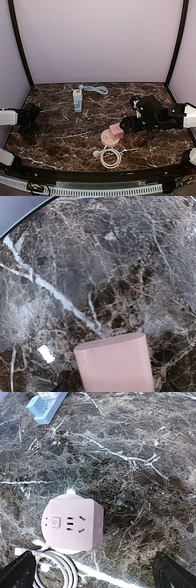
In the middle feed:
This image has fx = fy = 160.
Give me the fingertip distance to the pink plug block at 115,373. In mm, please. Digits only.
22
